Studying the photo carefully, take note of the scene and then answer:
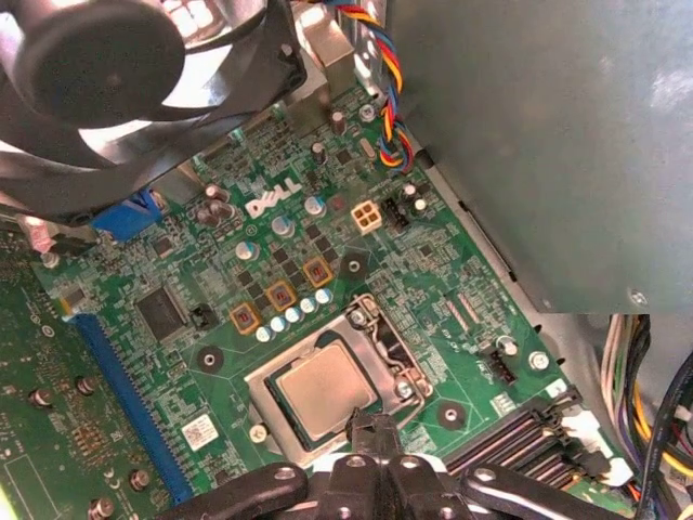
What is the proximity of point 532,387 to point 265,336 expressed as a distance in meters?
0.12

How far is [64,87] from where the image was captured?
9.4cm

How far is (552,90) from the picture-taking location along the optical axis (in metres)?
0.10

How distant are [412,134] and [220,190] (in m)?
0.10

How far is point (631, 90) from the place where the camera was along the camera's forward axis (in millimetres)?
82

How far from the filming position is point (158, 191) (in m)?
0.18

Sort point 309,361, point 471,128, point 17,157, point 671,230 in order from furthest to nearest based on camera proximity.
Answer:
point 309,361
point 471,128
point 17,157
point 671,230

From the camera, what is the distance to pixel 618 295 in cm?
12.7

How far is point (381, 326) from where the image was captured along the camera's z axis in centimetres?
18.5

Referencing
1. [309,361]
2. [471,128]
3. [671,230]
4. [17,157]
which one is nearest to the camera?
[671,230]

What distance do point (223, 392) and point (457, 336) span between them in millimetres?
105

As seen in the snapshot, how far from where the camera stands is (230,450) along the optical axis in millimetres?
184

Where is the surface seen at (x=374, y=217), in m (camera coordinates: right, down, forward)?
(0.012, -0.021, 0.187)

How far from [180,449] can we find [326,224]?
11.7cm

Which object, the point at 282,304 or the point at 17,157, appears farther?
the point at 282,304

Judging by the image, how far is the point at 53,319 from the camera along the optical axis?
6.75 inches

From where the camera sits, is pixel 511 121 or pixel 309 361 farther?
pixel 309 361

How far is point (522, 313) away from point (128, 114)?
16.5 centimetres

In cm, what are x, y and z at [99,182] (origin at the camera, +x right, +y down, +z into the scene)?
(-7.9, -2.7, 13.6)

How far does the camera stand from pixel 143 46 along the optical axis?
0.10 m

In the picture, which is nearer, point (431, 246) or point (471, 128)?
point (471, 128)

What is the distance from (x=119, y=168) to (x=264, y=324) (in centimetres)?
8.4

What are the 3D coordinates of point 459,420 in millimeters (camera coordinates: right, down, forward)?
(48, 66, 182)
